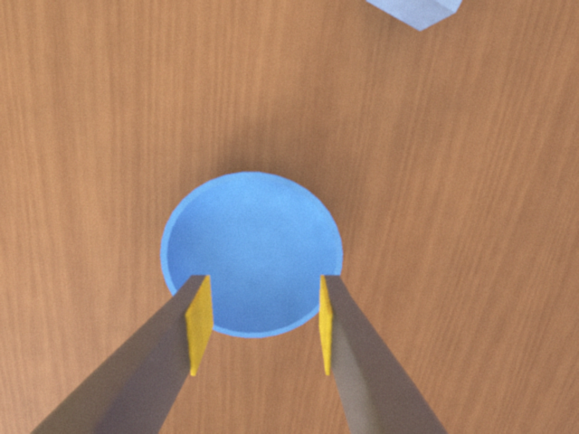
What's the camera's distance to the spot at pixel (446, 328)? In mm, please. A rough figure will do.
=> 208
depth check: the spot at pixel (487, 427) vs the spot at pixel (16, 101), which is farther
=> spot at pixel (487, 427)
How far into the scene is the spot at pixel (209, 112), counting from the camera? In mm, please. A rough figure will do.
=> 163
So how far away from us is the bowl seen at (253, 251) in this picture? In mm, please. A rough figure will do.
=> 182
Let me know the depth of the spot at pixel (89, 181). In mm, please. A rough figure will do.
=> 171
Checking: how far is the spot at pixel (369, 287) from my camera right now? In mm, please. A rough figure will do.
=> 197
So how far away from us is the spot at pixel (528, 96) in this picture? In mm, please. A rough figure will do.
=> 168
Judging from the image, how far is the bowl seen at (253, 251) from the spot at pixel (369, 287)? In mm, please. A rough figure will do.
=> 71
